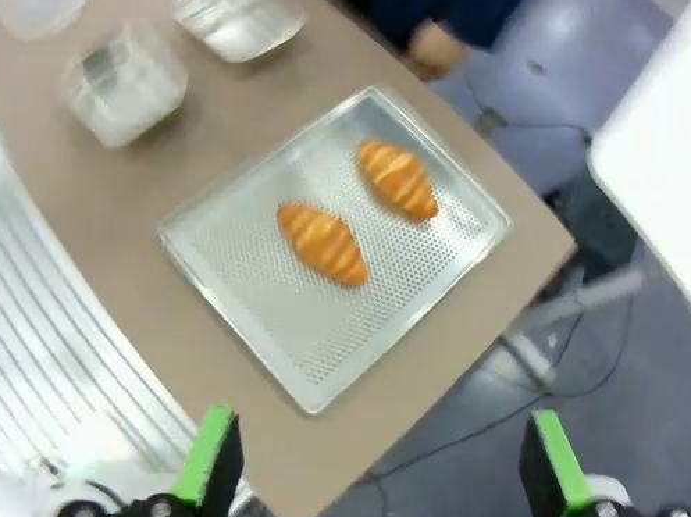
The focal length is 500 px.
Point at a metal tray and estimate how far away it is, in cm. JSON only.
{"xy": [317, 332], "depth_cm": 63.0}
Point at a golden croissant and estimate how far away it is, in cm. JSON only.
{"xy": [320, 238], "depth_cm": 61.8}
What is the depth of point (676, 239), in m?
0.865
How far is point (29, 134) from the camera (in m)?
0.589
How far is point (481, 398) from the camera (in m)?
1.640
